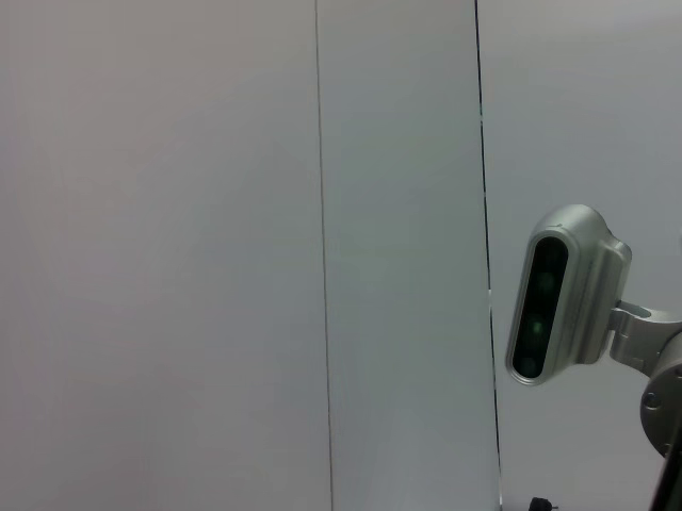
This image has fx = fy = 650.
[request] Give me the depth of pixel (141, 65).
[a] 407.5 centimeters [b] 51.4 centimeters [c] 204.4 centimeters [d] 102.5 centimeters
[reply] b
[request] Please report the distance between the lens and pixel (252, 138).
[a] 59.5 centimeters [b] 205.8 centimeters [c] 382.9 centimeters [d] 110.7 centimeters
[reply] a
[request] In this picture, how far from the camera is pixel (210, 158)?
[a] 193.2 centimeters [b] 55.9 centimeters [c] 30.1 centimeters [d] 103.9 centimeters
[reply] b
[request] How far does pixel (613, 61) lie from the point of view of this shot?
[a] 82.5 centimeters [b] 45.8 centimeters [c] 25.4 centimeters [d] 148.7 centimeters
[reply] a
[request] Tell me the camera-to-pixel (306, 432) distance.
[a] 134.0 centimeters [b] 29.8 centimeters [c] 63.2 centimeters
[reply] c
